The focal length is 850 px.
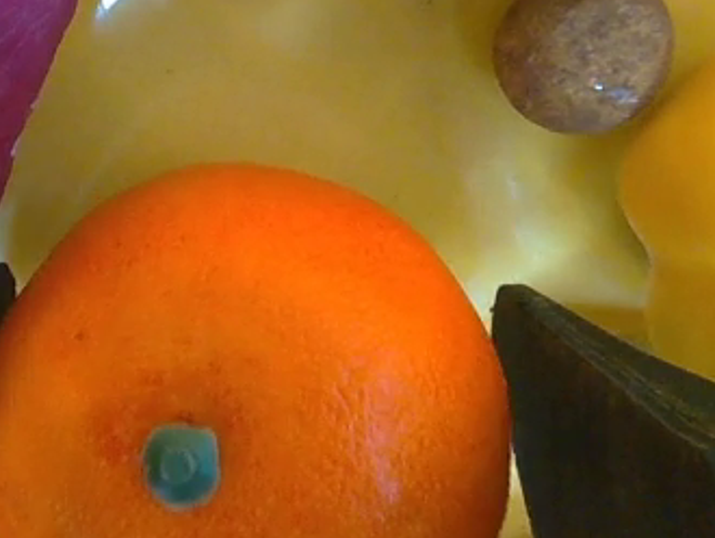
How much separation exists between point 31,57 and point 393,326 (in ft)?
0.189

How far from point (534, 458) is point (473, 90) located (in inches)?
2.43

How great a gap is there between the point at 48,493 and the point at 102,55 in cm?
7.3

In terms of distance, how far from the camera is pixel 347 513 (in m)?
0.098

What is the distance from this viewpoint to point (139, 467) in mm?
97

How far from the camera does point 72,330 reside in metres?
0.102

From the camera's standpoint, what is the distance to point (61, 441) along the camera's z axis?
9.9 centimetres

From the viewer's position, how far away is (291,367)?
0.100m

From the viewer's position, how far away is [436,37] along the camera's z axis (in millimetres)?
144

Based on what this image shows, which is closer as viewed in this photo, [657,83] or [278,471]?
[278,471]

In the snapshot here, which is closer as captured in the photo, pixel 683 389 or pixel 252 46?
pixel 683 389

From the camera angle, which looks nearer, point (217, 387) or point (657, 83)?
point (217, 387)

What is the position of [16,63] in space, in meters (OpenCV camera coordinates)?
(-0.044, -0.026, 0.102)

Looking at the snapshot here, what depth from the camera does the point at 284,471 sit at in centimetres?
9.8

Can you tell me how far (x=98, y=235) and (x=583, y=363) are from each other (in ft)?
0.212

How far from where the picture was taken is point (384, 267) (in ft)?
0.361

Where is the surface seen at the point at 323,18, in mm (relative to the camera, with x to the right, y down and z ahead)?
(-6, -42, 140)

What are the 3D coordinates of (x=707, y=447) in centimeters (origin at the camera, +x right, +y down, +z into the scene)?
(3.2, 1.6, 8.5)

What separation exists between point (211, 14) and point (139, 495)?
0.079 meters

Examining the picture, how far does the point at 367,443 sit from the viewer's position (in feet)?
0.326
